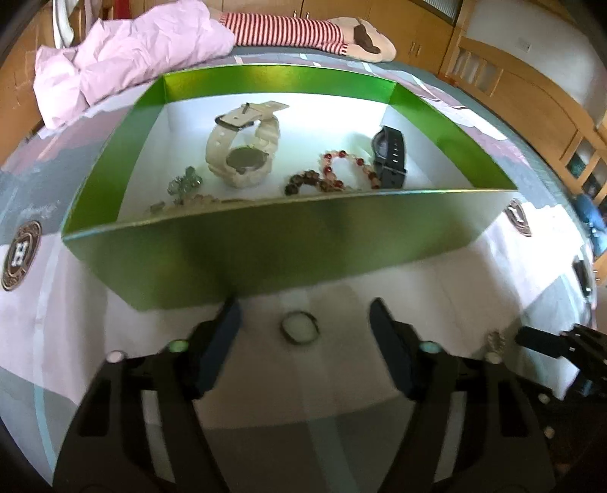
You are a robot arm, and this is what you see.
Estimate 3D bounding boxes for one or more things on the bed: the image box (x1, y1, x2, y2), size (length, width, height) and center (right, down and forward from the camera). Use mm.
1. green box: [61, 65, 516, 310], [307, 215, 71], [3, -84, 163] mm

